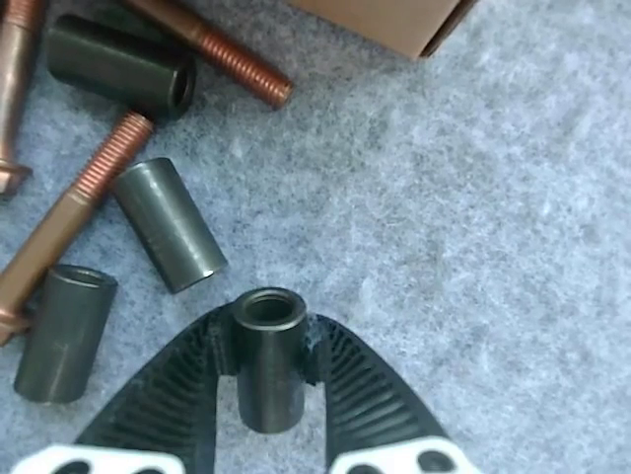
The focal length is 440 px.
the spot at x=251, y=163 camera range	5.2 in.
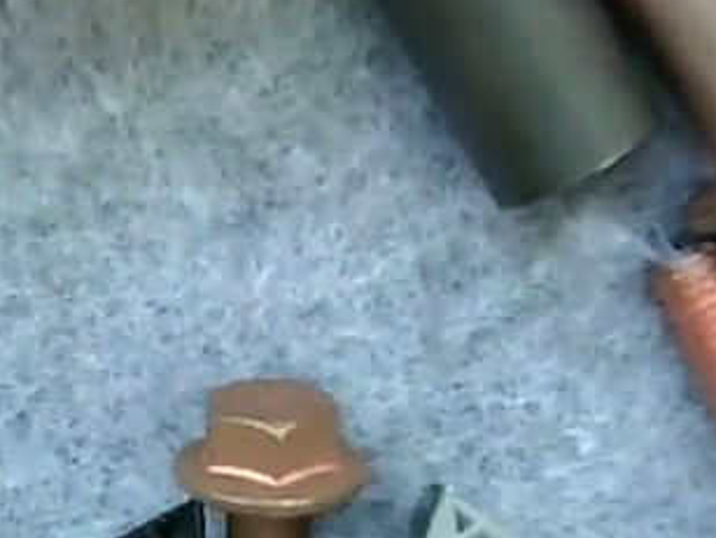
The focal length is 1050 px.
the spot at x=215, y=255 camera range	4.6 in.
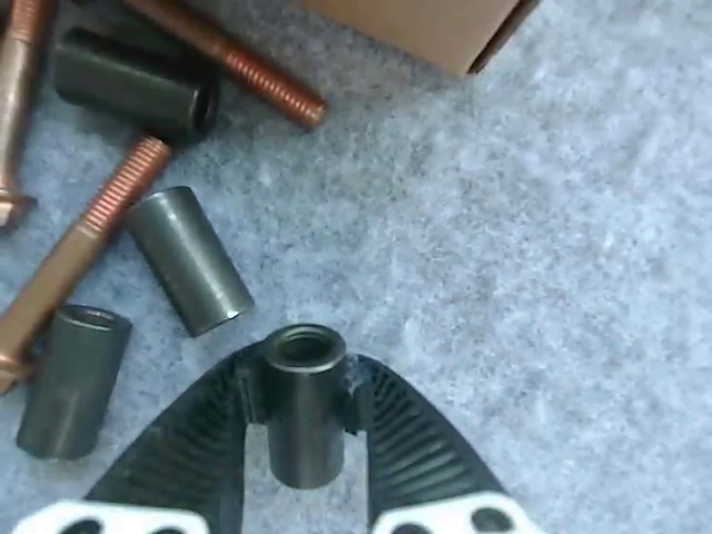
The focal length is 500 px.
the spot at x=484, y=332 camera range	5.2 in.
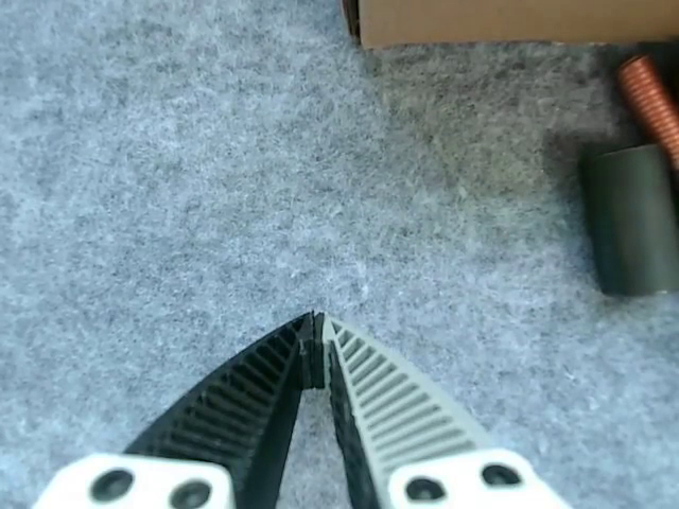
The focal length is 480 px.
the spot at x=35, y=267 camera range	5.1 in.
